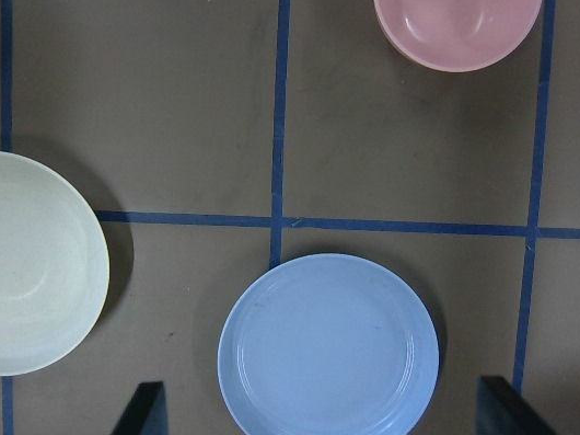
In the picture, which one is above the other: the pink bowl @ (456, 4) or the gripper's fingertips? The pink bowl @ (456, 4) appears above the gripper's fingertips in the picture.
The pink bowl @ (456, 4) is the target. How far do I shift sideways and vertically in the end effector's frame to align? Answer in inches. In gripper coordinates, pointing the fingers straight at the pink bowl @ (456, 4) calls for a shift of 5.6 in right and 8.2 in up.
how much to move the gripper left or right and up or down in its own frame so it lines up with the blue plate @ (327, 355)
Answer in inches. Move the gripper 1.2 in right and 4.4 in down.
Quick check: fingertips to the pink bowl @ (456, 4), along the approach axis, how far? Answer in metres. The pink bowl @ (456, 4) is 0.302 m ahead.
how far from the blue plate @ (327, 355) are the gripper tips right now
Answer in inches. Around 13.1 in to the blue plate @ (327, 355).
